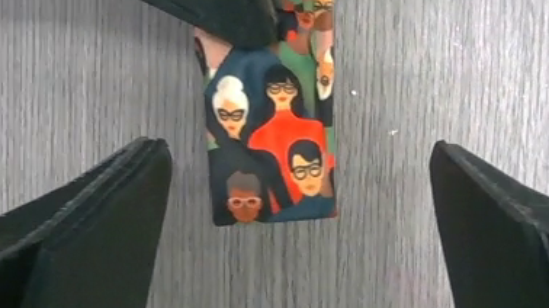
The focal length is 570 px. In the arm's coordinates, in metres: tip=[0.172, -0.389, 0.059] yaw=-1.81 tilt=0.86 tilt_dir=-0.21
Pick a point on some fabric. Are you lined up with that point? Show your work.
Fabric: pixel (267, 96)
Going straight down, the gripper lands at: (303, 144)
Error right in the image ~ -0.011 m
Error up in the image ~ 0.015 m
Image right, in the arm's axes = (cos(yaw), sin(yaw)) = (cos(-1.81), sin(-1.81)) = (-0.237, -0.972)
Image up, in the arm's axes = (-sin(yaw), cos(yaw)) = (0.972, -0.237)
Move = error right * image right + error up * image up = -0.011 * (-0.237, -0.972) + 0.015 * (0.972, -0.237) = (0.017, 0.007) m
Goal = tip + move = (0.172, -0.389) + (0.017, 0.007) = (0.189, -0.382) m
Distance to move = sqrt(0.017**2 + 0.007**2) = 0.018 m
Lined up (within 0.02 m)? 0.018 < 0.02, so yes
